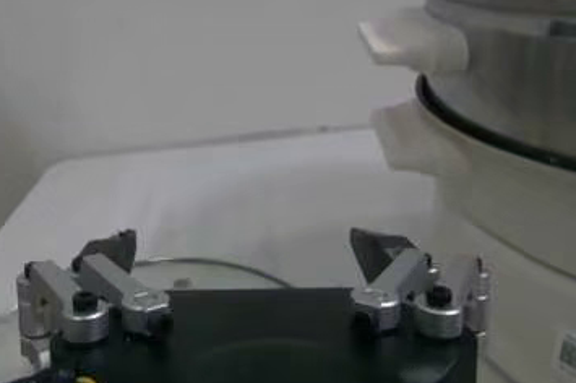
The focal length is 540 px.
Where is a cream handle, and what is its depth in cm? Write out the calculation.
Location: (409, 39)
Edges: (364, 41), (464, 41)
Apparent size = 464 - 364 = 100 px
Physical size ~ 5.1 cm
Distance from the camera = focal length * physical size / apparent size = 540 * 5.1 / 100 = 27.5 cm
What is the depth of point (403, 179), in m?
0.538
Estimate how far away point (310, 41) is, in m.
0.642
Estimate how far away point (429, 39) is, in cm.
26.5
